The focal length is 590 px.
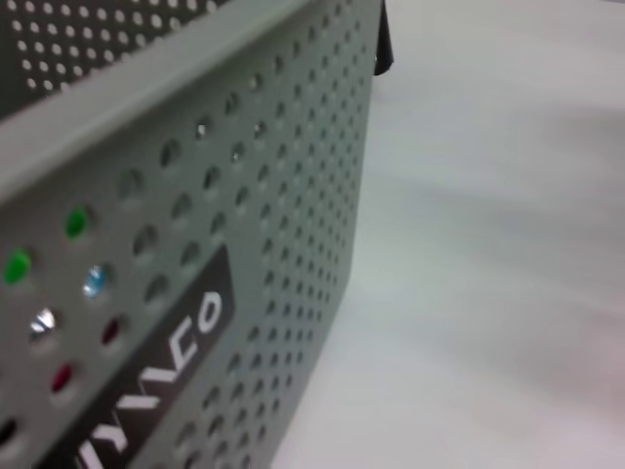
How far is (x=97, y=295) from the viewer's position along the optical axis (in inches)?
3.36

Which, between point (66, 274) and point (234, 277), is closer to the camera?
point (66, 274)

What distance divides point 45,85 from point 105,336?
0.269 meters

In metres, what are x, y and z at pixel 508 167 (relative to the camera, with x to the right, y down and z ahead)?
(0.124, -0.044, 0.366)

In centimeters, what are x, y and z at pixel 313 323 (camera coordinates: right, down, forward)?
(0.3, 2.9, 20.3)

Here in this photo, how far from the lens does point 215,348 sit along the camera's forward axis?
4.98 inches

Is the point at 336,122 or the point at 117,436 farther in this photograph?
the point at 336,122

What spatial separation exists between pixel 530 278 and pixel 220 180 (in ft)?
0.705

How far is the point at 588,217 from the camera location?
12.77 inches

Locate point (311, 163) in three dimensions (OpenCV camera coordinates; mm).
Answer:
(1, -20, 160)

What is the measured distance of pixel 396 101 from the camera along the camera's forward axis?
44.1cm

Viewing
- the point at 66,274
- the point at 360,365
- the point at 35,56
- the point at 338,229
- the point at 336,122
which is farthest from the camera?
the point at 35,56

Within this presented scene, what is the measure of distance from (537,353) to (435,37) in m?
0.379

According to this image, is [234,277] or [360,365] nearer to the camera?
[234,277]

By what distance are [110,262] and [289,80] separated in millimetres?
64

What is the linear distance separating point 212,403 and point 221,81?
0.231 feet

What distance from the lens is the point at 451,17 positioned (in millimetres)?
594

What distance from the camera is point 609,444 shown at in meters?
0.214

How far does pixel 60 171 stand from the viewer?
7.2cm

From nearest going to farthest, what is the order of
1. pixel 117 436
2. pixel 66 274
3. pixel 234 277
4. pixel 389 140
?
pixel 66 274 → pixel 117 436 → pixel 234 277 → pixel 389 140

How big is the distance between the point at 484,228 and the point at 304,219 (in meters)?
0.178

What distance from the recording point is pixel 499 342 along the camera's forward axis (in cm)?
25.2

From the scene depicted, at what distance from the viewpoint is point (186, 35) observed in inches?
3.45
